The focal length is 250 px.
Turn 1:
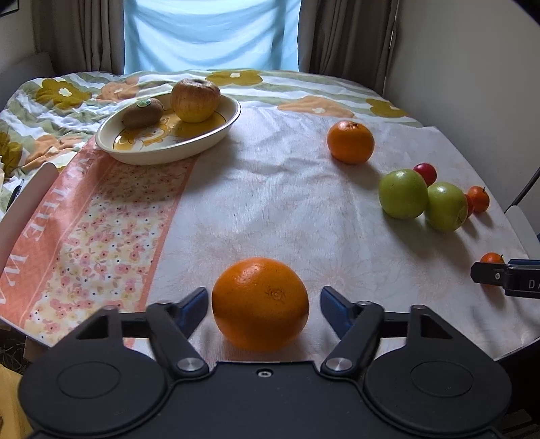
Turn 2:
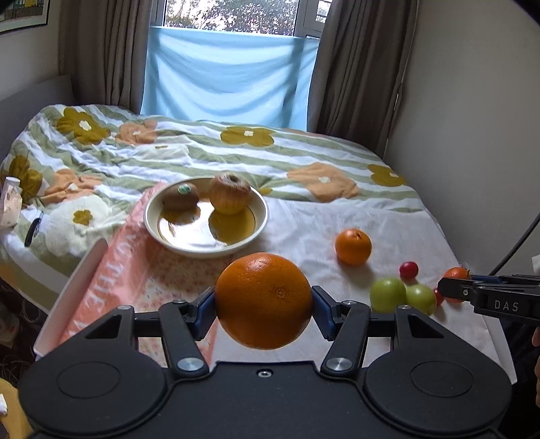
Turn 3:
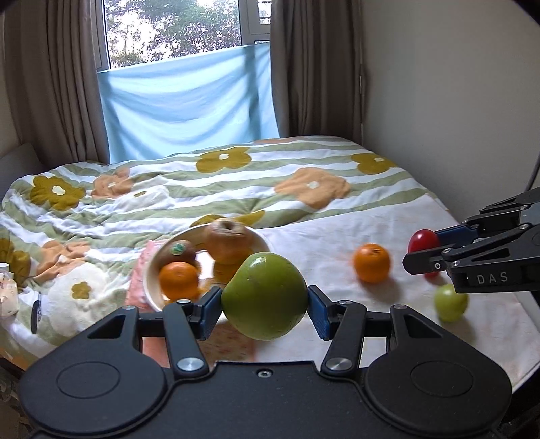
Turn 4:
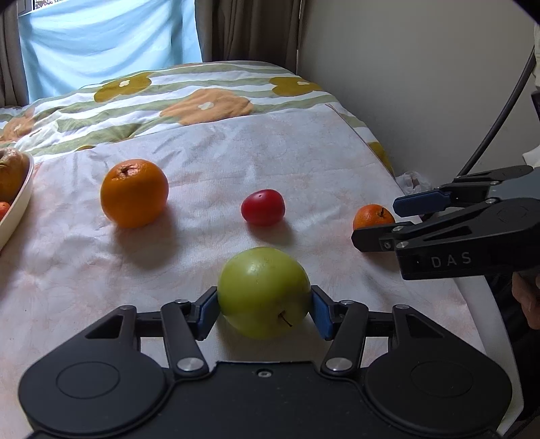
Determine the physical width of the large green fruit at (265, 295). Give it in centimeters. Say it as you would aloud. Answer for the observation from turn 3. four centimetres
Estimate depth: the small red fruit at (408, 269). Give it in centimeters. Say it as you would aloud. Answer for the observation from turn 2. thirty-seven centimetres
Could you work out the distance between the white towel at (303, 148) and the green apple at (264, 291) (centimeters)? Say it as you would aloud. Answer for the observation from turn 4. twenty-one centimetres
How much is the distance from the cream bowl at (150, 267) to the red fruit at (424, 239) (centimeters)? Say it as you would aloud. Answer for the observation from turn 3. thirty-six centimetres
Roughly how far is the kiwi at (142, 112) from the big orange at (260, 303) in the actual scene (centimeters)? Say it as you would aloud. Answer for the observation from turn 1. thirty-three centimetres
